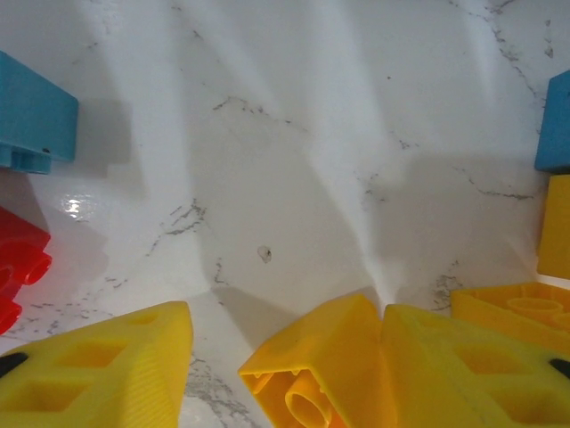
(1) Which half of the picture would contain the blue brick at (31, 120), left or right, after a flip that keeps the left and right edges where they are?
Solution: left
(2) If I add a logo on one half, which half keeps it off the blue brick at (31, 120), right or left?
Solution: right
